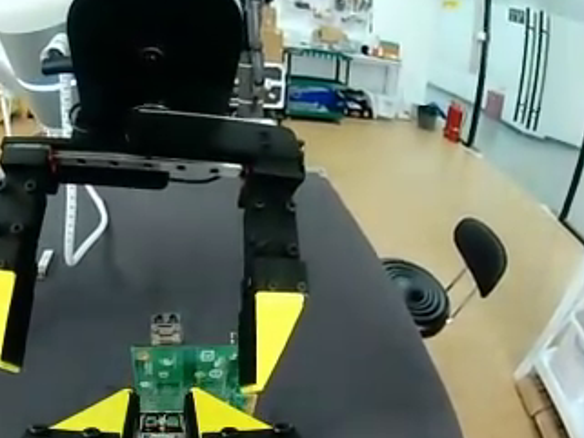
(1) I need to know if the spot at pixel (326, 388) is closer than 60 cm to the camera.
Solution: yes
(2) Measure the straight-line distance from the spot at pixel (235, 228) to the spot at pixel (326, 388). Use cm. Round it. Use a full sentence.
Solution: The real-world distance between the spot at pixel (235, 228) and the spot at pixel (326, 388) is approximately 29 cm.
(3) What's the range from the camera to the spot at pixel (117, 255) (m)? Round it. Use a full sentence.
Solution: Relative to the camera, the spot at pixel (117, 255) sits at a depth of 0.46 m.
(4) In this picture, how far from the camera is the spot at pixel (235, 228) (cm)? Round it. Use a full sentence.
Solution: The estimated depth of the spot at pixel (235, 228) from the camera is 55 cm.
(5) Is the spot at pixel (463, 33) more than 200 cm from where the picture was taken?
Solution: yes
